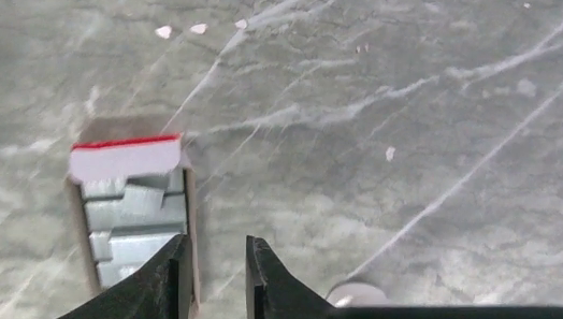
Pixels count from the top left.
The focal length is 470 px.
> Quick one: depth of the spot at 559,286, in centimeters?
23.7cm.
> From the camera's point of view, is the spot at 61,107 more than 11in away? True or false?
False.
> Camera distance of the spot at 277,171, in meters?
0.174m.
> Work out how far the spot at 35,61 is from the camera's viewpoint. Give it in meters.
0.139m.
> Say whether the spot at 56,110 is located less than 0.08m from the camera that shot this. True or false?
False.
